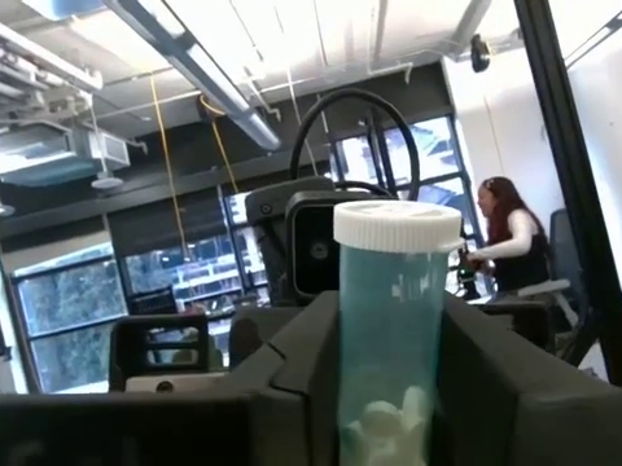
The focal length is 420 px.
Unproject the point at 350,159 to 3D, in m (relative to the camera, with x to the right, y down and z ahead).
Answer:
(0.421, -0.764, 4.383)

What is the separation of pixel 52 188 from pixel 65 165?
554mm

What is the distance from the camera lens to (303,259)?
0.198 meters

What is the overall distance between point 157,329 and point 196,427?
15.6cm

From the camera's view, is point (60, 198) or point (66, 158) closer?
point (66, 158)

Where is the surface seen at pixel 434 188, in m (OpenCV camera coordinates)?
(1.375, -0.495, 4.568)

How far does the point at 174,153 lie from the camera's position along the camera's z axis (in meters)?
4.978

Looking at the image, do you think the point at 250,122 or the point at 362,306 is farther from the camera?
the point at 250,122

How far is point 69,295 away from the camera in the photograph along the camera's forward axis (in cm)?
477.0

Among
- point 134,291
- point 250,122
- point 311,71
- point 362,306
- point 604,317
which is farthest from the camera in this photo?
point 134,291

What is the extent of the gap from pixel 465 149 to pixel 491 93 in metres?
0.663

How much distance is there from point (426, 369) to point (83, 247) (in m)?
5.386

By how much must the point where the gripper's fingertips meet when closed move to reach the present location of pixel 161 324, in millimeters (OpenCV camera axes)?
(-81, 18, 72)

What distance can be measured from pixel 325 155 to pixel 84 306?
10.160 ft

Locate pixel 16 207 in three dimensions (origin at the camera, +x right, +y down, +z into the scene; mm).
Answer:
(-3285, -281, 4918)

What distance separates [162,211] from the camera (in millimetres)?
4884

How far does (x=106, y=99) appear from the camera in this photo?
422.4 centimetres

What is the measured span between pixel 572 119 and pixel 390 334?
2.029ft

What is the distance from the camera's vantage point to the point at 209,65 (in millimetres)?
2446

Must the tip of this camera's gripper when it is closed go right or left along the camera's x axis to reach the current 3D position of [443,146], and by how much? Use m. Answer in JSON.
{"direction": "right", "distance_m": 1.469}

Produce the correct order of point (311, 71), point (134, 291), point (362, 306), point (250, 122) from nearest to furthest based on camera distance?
point (362, 306), point (250, 122), point (311, 71), point (134, 291)

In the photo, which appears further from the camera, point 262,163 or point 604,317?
point 262,163

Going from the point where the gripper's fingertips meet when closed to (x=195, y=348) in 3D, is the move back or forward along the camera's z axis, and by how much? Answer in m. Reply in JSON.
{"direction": "forward", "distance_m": 0.074}

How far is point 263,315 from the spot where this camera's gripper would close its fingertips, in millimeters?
67

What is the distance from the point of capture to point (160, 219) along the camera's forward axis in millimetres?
4871

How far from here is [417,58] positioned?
465.8 centimetres

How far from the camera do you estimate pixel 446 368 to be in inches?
3.29
